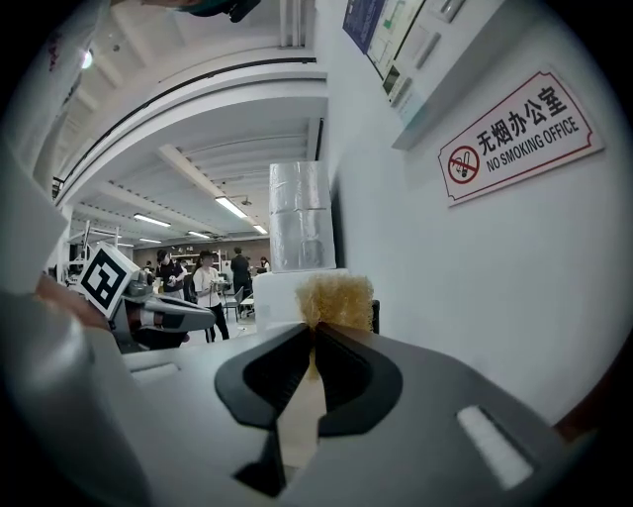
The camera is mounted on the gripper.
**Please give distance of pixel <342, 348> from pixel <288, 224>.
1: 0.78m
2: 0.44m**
1: 0.78m

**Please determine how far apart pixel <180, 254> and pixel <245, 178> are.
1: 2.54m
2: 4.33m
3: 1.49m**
2: 4.33m

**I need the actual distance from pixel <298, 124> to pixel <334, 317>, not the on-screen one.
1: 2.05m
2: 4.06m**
1: 2.05m

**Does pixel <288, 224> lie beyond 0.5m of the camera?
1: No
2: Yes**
2: Yes

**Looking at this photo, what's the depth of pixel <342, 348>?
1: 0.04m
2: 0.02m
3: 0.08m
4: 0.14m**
3: 0.08m

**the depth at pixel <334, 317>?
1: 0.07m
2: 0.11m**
2: 0.11m

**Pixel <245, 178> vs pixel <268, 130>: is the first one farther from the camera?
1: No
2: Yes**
2: Yes

